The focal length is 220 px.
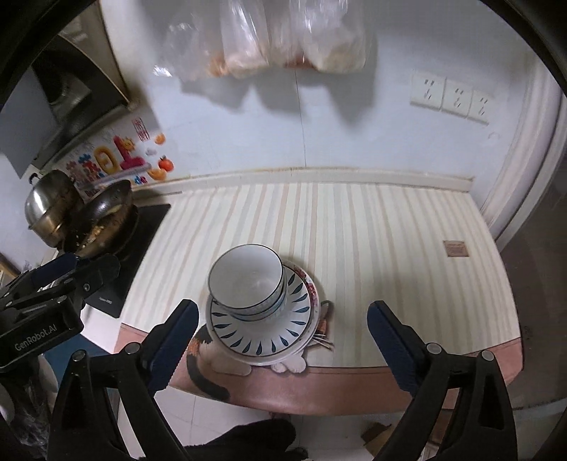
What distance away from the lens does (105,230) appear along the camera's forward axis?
45.1 cm

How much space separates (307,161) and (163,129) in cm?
46.2

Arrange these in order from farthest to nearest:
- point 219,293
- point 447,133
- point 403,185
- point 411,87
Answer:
point 403,185, point 447,133, point 411,87, point 219,293

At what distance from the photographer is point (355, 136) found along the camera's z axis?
52.9 centimetres

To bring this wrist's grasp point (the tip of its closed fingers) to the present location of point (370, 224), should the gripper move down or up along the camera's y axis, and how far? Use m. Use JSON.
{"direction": "up", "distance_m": 0.076}

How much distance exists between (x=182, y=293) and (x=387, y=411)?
1.726ft

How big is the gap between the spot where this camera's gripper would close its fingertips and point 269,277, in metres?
0.208

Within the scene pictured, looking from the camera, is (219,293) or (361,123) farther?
(361,123)

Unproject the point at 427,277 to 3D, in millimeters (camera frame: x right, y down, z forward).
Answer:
(331, 89, 432)

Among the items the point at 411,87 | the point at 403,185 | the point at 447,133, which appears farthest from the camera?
the point at 403,185

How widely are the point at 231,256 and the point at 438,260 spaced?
1.580 ft

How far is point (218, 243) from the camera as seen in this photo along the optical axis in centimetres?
57.4

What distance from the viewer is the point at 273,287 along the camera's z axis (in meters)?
0.320

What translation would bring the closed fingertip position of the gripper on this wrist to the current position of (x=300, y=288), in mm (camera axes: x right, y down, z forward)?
(26, 57, 288)

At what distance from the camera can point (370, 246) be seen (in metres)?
0.506

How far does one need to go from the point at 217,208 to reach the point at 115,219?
32.5cm

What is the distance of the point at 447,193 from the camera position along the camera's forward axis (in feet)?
1.913

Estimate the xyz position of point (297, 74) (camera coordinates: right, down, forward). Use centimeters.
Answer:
(2.6, -38.8, 40.9)

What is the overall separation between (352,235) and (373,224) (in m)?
0.072

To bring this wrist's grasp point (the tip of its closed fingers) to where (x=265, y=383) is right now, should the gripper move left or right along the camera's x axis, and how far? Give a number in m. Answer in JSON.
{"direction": "left", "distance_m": 0.040}

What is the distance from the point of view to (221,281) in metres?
0.329

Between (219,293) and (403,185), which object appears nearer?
(219,293)

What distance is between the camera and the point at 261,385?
34.5 centimetres

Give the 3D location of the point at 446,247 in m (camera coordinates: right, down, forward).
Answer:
(0.423, 0.022, 0.468)

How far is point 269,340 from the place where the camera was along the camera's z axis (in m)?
0.365

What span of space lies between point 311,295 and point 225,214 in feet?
1.226

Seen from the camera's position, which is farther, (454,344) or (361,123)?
(361,123)
